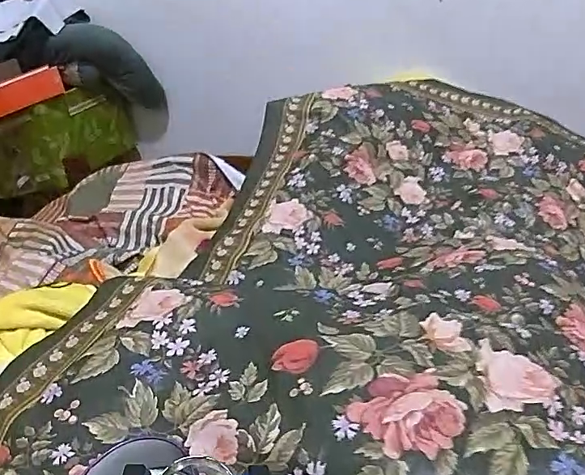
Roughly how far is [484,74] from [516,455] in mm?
1334

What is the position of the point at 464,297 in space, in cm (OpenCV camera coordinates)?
(13.7, 4.1, 37.9)

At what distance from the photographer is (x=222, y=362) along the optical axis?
0.996ft

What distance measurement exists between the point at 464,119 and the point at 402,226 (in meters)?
0.26

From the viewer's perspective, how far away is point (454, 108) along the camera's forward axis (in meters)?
0.75

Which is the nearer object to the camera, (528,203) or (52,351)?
(52,351)

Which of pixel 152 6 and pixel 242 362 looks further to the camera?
pixel 152 6

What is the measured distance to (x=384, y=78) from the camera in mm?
1442

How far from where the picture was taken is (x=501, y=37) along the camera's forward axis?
1253 mm

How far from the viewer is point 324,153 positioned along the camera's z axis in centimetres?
64.4

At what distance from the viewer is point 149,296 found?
0.38 metres

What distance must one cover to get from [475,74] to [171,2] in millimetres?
959

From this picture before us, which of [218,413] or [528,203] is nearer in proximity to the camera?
[218,413]

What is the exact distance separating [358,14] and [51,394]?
1.37 m

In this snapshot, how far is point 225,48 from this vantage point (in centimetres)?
155.1

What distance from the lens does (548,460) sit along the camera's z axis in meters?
0.21

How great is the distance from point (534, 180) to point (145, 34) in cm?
140.3

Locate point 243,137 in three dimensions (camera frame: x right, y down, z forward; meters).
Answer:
(-0.158, -0.345, 1.704)

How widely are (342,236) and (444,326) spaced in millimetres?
266

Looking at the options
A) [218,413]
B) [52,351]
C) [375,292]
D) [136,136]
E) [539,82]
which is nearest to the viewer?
[218,413]

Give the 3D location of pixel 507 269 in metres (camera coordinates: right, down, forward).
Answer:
(0.190, 0.019, 0.413)

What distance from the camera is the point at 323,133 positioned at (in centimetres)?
67.0

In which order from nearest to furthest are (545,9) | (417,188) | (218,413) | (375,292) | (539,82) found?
1. (218,413)
2. (375,292)
3. (417,188)
4. (545,9)
5. (539,82)
